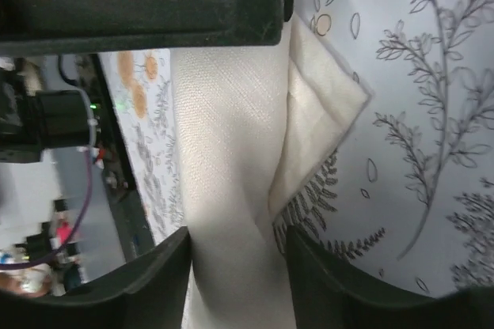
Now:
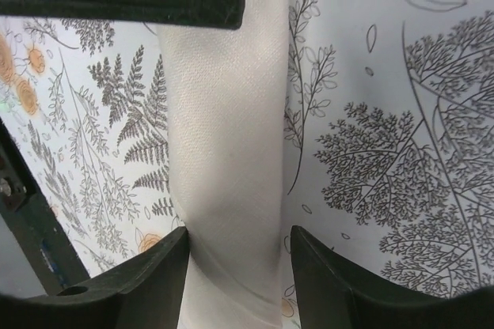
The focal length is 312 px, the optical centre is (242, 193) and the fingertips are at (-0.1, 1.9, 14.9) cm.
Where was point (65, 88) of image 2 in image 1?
[169, 96]
